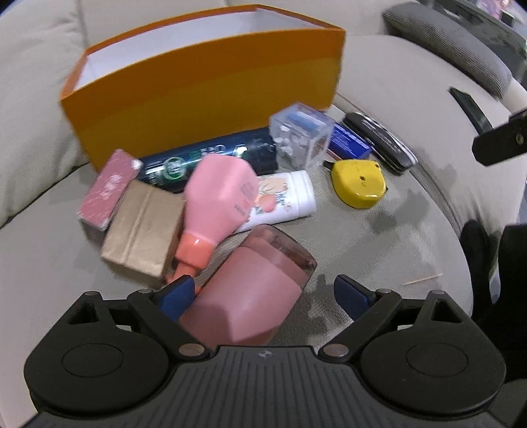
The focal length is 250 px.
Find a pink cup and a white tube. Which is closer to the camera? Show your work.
Pink cup: pixel (250, 296), depth ≈ 14.2 cm
White tube: pixel (283, 198), depth ≈ 20.2 cm
Depths: 14.2 < 20.2
Closer: pink cup
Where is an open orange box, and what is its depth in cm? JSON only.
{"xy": [204, 89], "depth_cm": 19.7}
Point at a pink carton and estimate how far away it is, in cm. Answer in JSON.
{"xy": [109, 188], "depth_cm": 14.8}
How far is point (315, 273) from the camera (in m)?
0.195
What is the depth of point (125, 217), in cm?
15.0
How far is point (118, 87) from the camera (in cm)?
15.4
